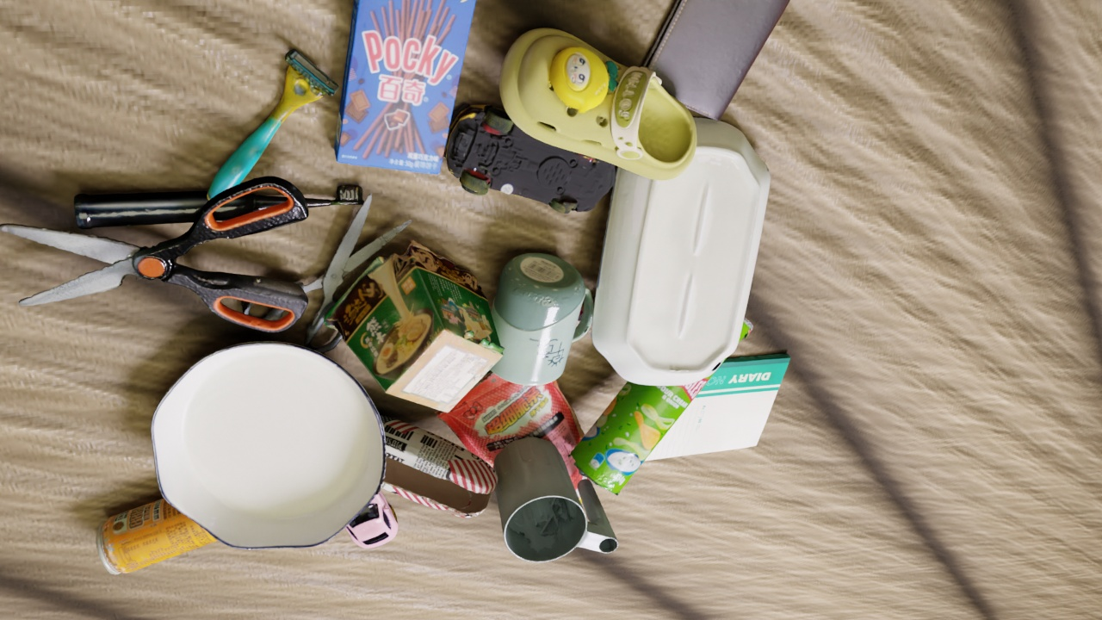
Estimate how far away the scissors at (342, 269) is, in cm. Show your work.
Opposite edges: (407, 220), (306, 343)
True size across the view ~ 14.1 cm
Apparent size = sqrt((407 - 306)**2 + (343 - 220)**2) = 159 px
Focal length ~ 790 px
Distance from the camera = focal length * true size / apparent size = 790 * 14.1 / 159 = 70.1 cm
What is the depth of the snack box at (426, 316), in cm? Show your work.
Opposite edges: (367, 269), (479, 382)
True size across the view ~ 14.1 cm
Apparent size = sqrt((479 - 367)**2 + (382 - 269)**2) = 159 px
Distance from the camera = focal length * true size / apparent size = 790 * 14.1 / 159 = 70.1 cm
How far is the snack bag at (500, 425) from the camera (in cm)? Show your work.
Opposite edges: (440, 413), (575, 447)
True size across the view ~ 15.3 cm
Apparent size = sqrt((575 - 440)**2 + (447 - 413)**2) = 139 px
Distance from the camera = focal length * true size / apparent size = 790 * 15.3 / 139 = 87.0 cm
